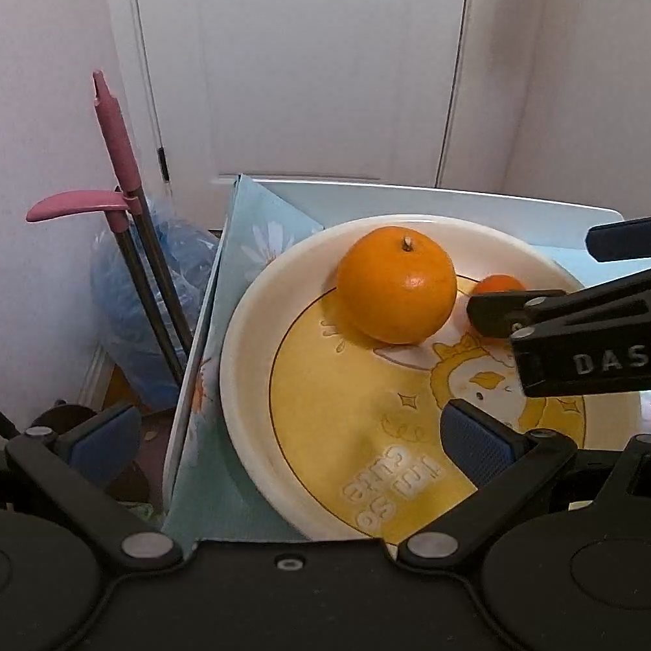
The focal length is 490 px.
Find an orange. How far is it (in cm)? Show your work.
Pixel: (395, 278)
Edges: (355, 243), (439, 327)
Size in pixels = sqrt((439 - 355)^2 + (327 - 243)^2) = 119 px
True size ≈ 5.8 cm
Distance from the camera = focal length * true size / size in pixels = 490 * 5.8 / 119 = 23.9 cm
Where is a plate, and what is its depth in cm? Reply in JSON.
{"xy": [330, 413], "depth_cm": 22.1}
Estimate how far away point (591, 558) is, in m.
0.051
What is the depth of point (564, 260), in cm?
29.4
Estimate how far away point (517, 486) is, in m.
0.074
